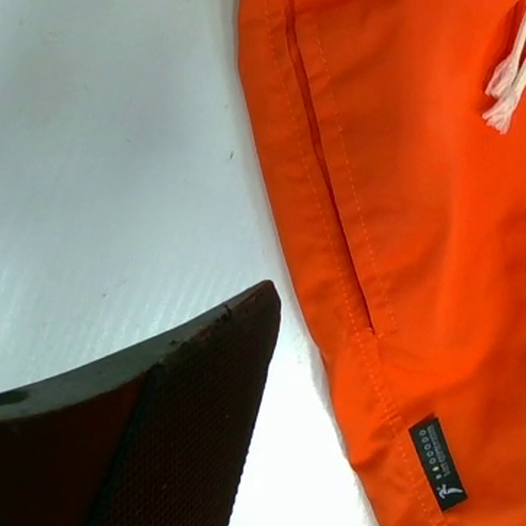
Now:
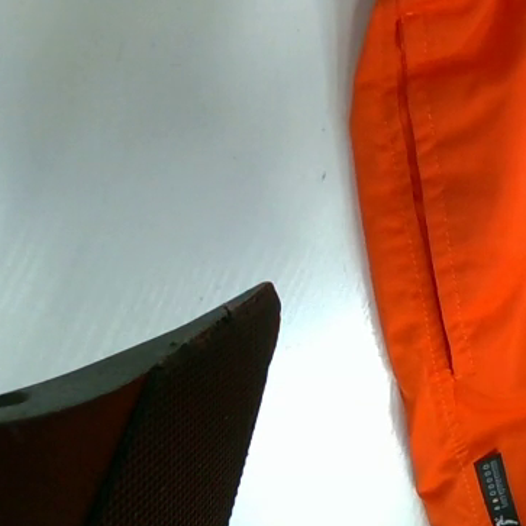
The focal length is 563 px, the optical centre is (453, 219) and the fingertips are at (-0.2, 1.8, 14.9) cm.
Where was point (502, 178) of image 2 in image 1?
[405, 116]
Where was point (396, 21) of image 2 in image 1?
out of view
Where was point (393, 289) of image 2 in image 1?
[301, 243]
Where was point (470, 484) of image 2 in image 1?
[406, 452]
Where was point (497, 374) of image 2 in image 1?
[423, 331]
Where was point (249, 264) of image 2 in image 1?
[157, 253]
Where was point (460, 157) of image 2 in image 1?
[358, 93]
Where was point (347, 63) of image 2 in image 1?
[230, 5]
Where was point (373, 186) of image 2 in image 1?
[269, 132]
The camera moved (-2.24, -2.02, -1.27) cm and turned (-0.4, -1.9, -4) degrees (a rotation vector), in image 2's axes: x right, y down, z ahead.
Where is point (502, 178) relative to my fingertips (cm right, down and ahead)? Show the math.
Match in image 1: (405, 116)
Lens distortion: small
Corrected for the turn = (405, 116) rotated by (0.4, 1.9, 4) degrees = (431, 110)
Parallax in x = 431 - 502 = -71 px
Pixels from centre = 431 - 453 = -22 px
Depth = (focal length * move right - pixels from centre * move ahead) / parallax = (563 * (-2.24) - (-22) * (-1.27)) / (-71) = (-1261.12 - 27.94) / (-71) = -1289.06 / (-71) = 18.2 cm
Right of the camera = (x - centre x) * depth / focal length = (502 - 453) * 18.2 / 563 = 1.6 cm
Down from the camera = (y - centre y) * depth / focal length = (178 - 219) * 18.2 / 563 = -1.3 cm
Offset = (right, down, depth) - fingertips = (1.6, -1.3, 18.2) - (-0.2, 1.8, 14.9) = (1.8, -3.1, 3.3) cm
Between the fingers? no
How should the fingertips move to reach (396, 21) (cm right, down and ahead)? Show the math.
Match in image 1: out of view, so can't triangulate
Depth: about 17.5 cm
Right of the camera = (x - centre x) * depth / focal length = (396 - 453) * 17.5 / 563 = -1.8 cm
Down from the camera = (y - centre y) * depth / focal length = (21 - 219) * 17.5 / 563 = -6.2 cm
Offset = (right, down, depth) - fingertips = (-1.8, -6.2, 17.5) - (-0.2, 1.8, 14.9) = (-1.6, -8.0, 2.6) cm
Between the fingers? no
